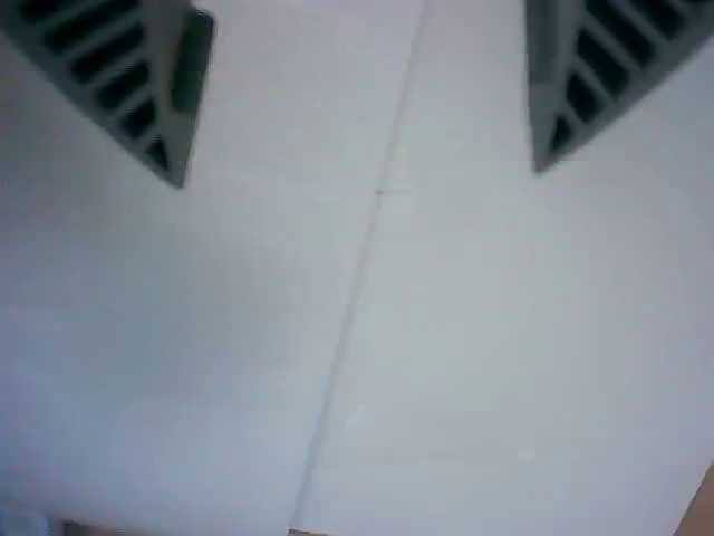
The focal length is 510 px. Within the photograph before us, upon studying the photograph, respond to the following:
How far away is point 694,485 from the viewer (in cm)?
25.5
